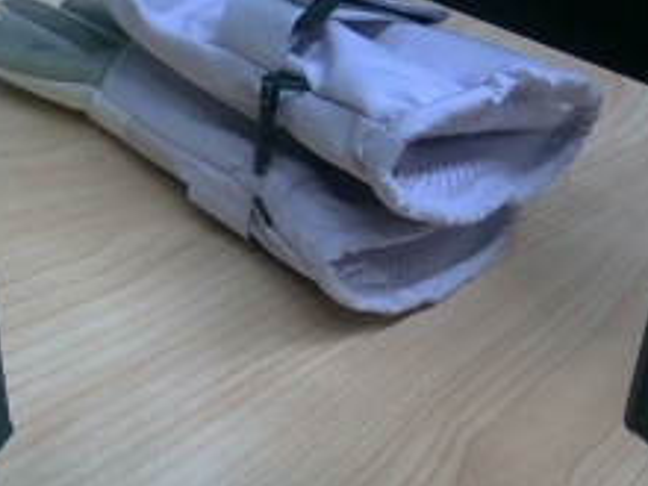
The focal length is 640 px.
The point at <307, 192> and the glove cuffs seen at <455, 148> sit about 4.3 cm from each other.
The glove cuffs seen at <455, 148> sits 18.7 cm from the camera.
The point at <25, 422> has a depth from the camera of 14.2 cm.
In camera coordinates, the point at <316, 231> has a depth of 18.1 cm.
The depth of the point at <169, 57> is 20.5 cm.
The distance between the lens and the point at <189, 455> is 14.5 cm.
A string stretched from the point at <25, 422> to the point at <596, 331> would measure 17.6 cm.
